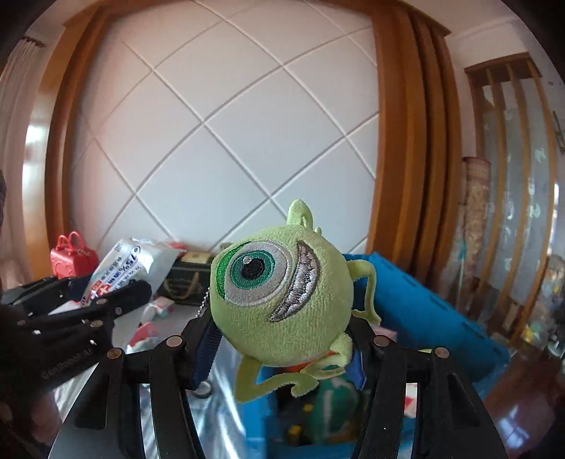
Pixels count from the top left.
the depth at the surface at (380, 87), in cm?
68.6 cm, roughly.

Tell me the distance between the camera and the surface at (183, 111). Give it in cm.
The camera is 71.2 cm from the surface at (183, 111).

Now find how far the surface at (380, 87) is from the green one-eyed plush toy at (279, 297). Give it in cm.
Estimated: 101.6 cm.

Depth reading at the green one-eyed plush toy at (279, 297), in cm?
Around 7.8 cm.

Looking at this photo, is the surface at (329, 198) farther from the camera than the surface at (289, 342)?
yes

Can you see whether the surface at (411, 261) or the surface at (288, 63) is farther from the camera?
It's the surface at (411, 261).

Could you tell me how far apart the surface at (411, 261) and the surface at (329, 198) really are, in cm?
The distance is about 49.0 cm.

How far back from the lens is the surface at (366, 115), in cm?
Approximately 79.1 cm.

